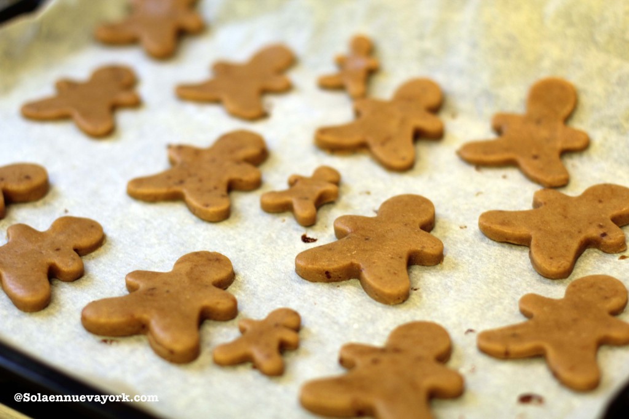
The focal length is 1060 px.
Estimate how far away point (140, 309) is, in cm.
45.0
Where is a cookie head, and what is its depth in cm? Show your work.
Location: (419, 340)
Edge pixels: (389, 335), (451, 344)
Span in the image = sqrt((451 - 389)**2 + (344 - 335)**2) = 63 px
Physical span ~ 2.6 cm
Distance = focal length * physical span / span in the image = 1060 * 2.6 / 63 = 43.7 cm
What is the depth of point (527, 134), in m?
0.561
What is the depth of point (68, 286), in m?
0.479
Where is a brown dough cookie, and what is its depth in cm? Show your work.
Location: (389, 376)
Edge pixels: (302, 404), (449, 358)
Span in the image = sqrt((449 - 302)**2 + (404 - 358)**2) = 154 px
Physical span ~ 6.1 cm
Distance = focal length * physical span / span in the image = 1060 * 6.1 / 154 = 42.0 cm
